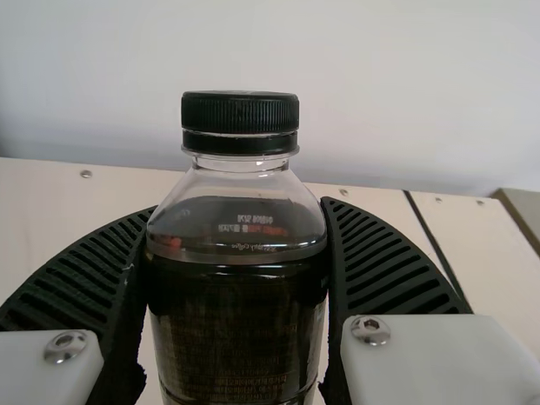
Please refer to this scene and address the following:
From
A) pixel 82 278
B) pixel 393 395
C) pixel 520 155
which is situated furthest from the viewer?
pixel 520 155

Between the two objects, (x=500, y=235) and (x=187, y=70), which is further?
(x=500, y=235)

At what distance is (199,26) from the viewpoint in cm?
41.7

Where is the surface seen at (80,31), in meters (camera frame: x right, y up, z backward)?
(-0.224, 0.202, -0.394)

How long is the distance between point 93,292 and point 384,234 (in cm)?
8.1

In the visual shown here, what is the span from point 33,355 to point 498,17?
0.609 meters

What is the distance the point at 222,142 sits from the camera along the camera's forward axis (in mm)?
97

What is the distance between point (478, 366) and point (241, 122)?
0.077 m

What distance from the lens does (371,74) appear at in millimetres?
521

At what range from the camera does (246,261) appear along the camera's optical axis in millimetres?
88

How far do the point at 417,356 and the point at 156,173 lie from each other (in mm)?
497

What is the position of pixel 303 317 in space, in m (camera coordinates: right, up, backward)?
(0.010, -0.033, -0.098)

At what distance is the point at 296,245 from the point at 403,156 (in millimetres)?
666

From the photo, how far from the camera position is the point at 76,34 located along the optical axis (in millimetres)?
396

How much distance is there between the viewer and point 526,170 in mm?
834

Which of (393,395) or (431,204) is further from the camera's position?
(431,204)

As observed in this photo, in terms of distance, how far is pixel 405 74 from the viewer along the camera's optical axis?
0.529 m

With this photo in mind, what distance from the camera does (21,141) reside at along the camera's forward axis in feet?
1.644

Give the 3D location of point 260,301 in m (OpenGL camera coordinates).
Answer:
(-0.003, -0.026, -0.090)

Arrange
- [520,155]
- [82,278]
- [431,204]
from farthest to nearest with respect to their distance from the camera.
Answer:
1. [520,155]
2. [431,204]
3. [82,278]

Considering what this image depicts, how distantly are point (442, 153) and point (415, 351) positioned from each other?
739 mm

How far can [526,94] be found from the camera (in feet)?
1.946

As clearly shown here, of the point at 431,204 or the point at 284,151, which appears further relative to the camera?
the point at 431,204
